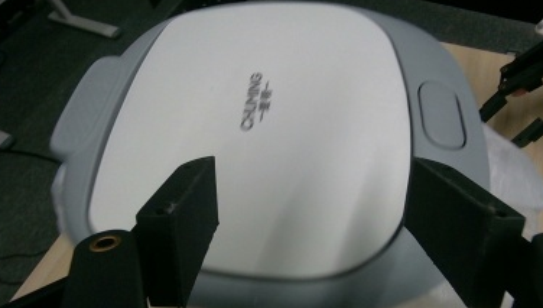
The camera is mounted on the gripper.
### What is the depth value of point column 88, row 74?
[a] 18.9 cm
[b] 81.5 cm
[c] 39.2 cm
a

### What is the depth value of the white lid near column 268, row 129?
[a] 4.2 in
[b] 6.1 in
b

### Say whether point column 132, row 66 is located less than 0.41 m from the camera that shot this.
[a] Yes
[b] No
a

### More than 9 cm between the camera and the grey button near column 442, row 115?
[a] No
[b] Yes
b

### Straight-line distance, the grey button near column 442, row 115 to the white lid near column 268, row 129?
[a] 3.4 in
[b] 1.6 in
a

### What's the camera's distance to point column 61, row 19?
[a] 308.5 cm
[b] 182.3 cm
b

